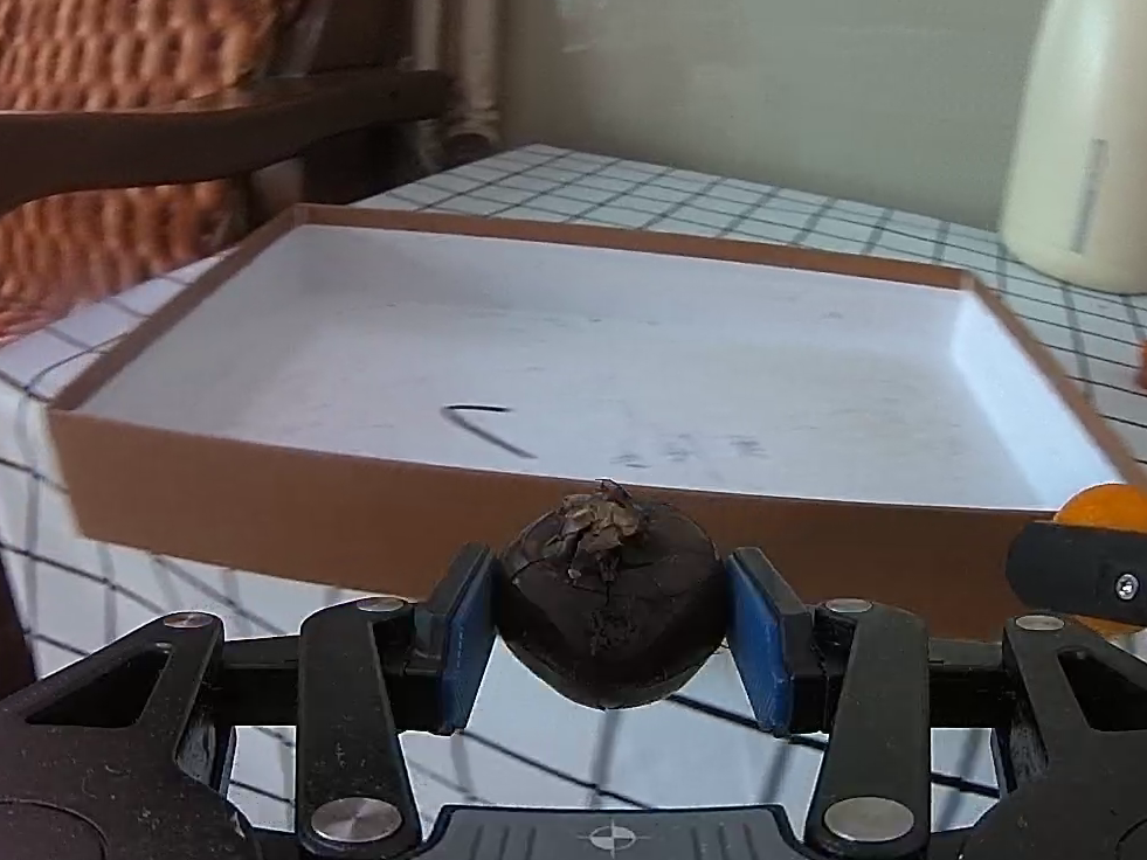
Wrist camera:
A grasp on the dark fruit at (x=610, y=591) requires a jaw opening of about 3.5 cm.
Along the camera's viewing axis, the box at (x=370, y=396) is 33.1 cm out.
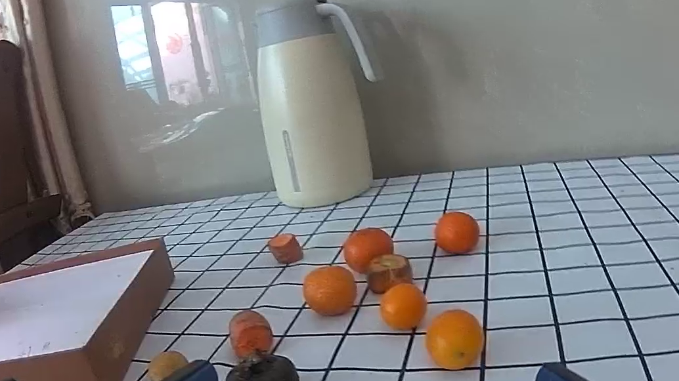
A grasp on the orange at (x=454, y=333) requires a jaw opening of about 3.3 cm.
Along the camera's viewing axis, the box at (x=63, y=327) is 40.2 cm out.
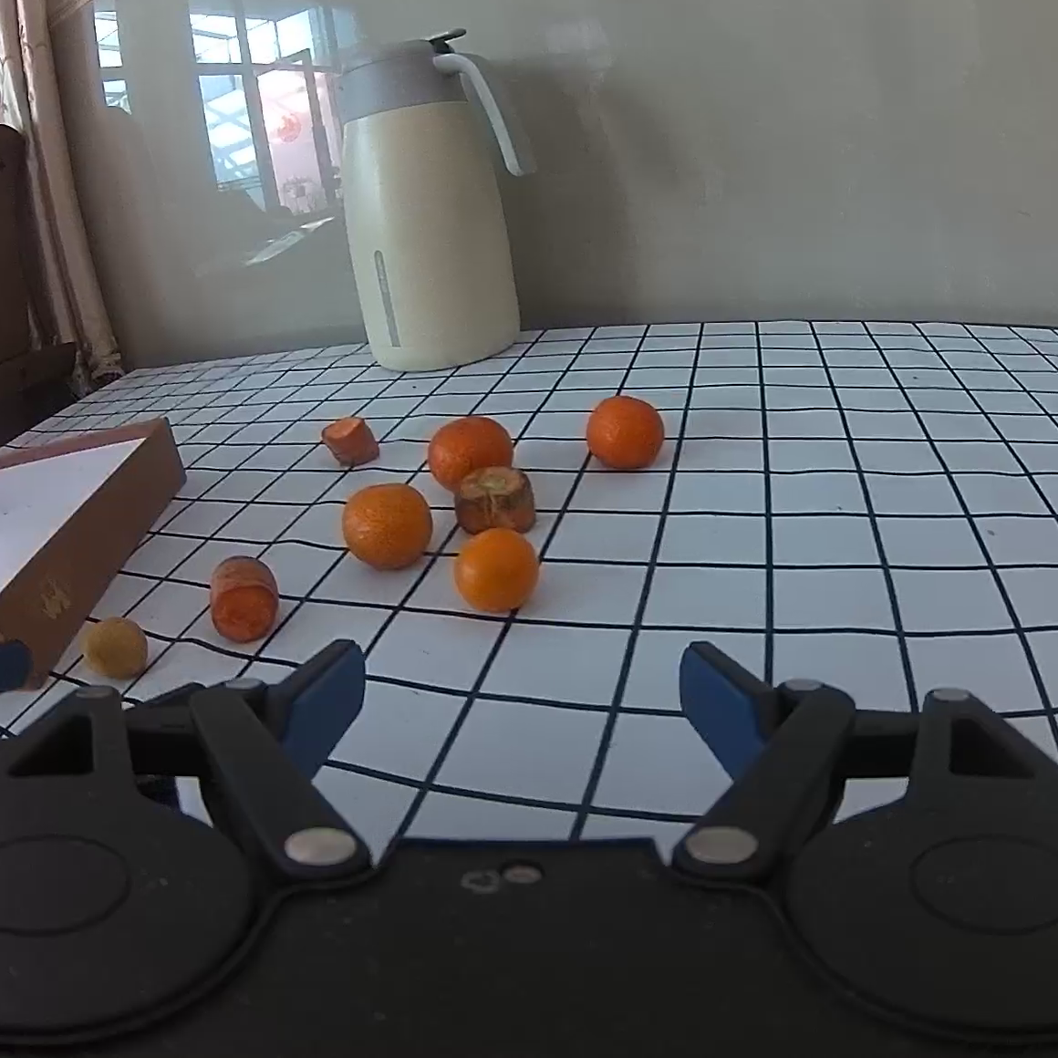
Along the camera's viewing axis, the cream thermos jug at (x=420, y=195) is 48.2 cm out.
